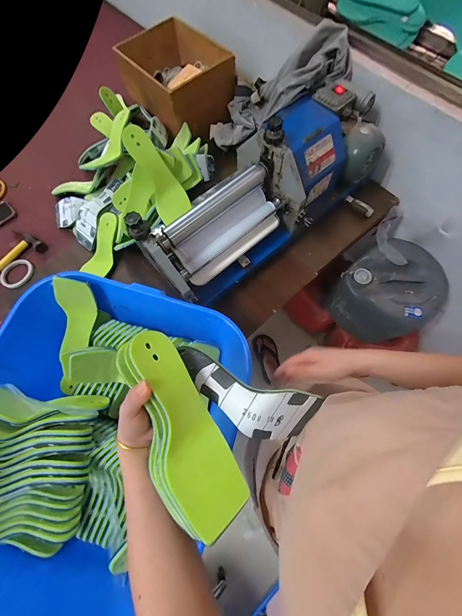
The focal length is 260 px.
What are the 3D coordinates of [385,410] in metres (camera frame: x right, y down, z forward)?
(0.138, 0.091, 0.229)

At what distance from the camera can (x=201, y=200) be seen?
646mm

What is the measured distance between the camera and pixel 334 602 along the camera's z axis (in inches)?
6.17

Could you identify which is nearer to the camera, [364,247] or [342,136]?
[342,136]

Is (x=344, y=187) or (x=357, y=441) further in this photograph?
(x=344, y=187)

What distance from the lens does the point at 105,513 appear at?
1.698 feet

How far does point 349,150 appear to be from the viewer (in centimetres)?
66.2

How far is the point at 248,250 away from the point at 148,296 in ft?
0.916

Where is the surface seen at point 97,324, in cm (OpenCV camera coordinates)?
(-32.3, 3.9, 62.1)

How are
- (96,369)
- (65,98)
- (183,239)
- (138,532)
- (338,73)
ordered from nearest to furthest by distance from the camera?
(138,532) < (96,369) < (183,239) < (338,73) < (65,98)

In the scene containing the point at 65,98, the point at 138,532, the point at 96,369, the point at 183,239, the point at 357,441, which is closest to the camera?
the point at 357,441

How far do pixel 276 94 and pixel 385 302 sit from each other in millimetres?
665

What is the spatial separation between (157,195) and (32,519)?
0.688m

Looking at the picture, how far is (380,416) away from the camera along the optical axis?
0.737 ft

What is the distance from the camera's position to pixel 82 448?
0.492 meters

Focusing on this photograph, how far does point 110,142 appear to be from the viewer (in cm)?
74.8

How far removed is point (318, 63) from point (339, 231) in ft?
1.355

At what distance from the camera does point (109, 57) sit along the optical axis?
1020mm

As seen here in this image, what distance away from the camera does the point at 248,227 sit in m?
0.632

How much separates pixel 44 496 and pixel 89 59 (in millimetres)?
1442

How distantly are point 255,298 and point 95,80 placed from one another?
43.97 inches

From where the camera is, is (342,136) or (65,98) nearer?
(342,136)

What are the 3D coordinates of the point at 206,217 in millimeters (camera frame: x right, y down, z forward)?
(-56, -208, 590)
